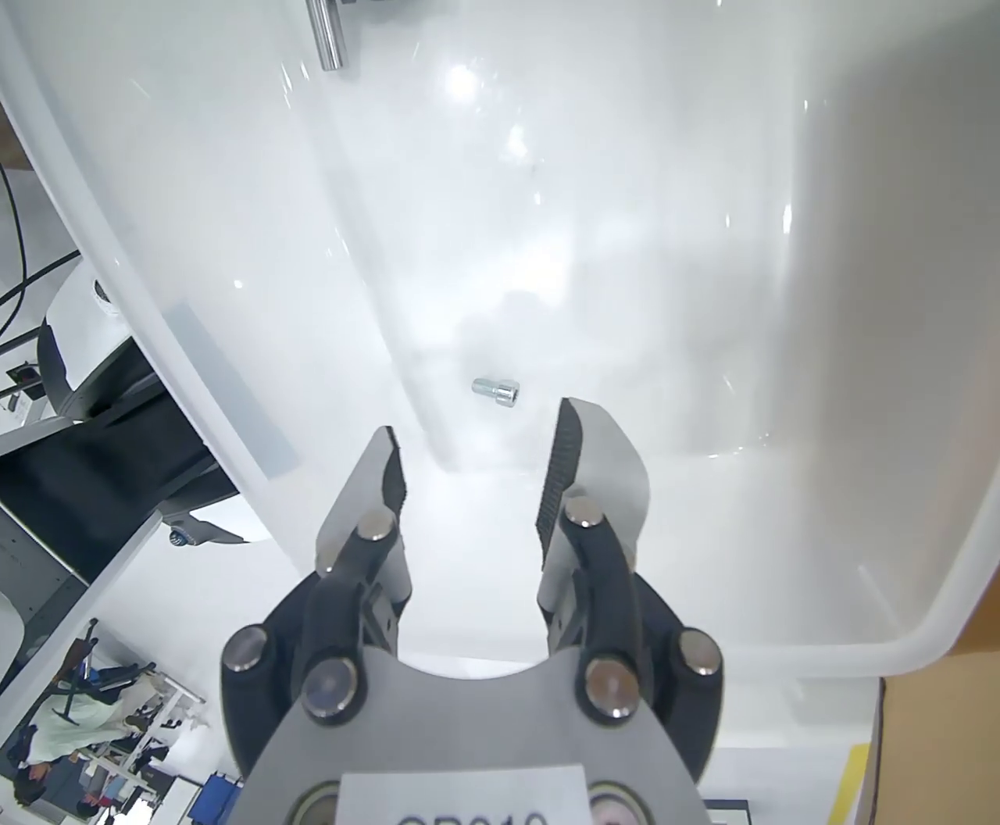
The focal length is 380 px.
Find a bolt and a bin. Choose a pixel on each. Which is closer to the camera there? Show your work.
Bolt: pixel (498, 388), depth ~ 19.3 cm
Bin: pixel (860, 391), depth ~ 15.3 cm
Compare the depths: 15.3 < 19.3
Closer to the camera: bin
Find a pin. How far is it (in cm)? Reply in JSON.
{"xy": [326, 32], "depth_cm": 12.0}
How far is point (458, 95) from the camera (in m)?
0.13
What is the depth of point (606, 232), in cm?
14.7
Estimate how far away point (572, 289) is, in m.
0.16
